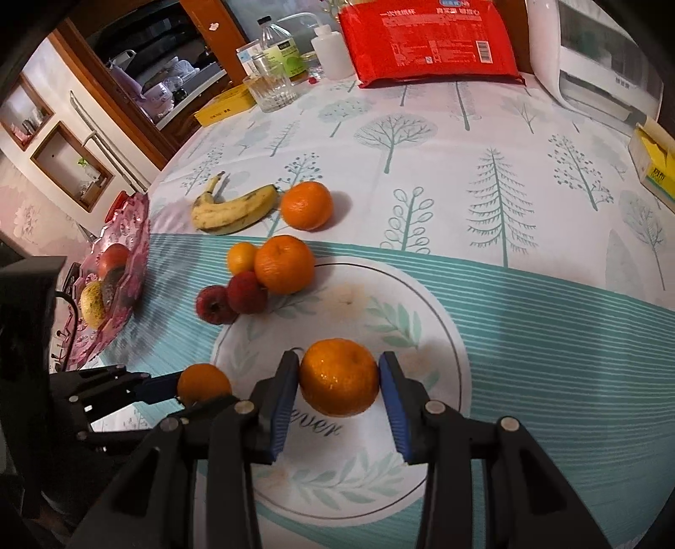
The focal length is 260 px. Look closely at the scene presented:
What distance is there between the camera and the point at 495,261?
0.543 ft

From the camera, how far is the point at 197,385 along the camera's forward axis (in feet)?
0.47

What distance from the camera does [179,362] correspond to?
215 mm

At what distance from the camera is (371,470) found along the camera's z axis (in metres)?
0.13

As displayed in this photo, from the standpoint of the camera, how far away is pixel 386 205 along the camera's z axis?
216 mm

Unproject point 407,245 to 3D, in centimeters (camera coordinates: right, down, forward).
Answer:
(5.3, -3.5, 19.3)

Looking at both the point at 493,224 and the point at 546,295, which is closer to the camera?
the point at 546,295

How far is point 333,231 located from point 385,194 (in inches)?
2.37

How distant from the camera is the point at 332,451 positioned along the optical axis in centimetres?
14.7

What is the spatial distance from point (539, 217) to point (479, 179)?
0.221ft

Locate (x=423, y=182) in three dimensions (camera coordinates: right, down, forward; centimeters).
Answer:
(7.8, -10.0, 21.5)

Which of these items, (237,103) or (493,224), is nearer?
(493,224)

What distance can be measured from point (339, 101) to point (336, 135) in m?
0.12

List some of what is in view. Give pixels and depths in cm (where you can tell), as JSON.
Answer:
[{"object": "yellow tissue pack", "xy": [654, 165]}, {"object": "glass", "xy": [270, 87]}, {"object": "red packet", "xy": [426, 42]}, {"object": "white appliance", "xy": [599, 68]}, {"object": "yellow box", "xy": [226, 106], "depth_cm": 45.1}]

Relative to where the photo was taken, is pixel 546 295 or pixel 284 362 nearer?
pixel 284 362

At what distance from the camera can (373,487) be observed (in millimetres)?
129

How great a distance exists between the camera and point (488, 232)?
0.578 ft

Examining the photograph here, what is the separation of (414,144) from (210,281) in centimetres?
26.2
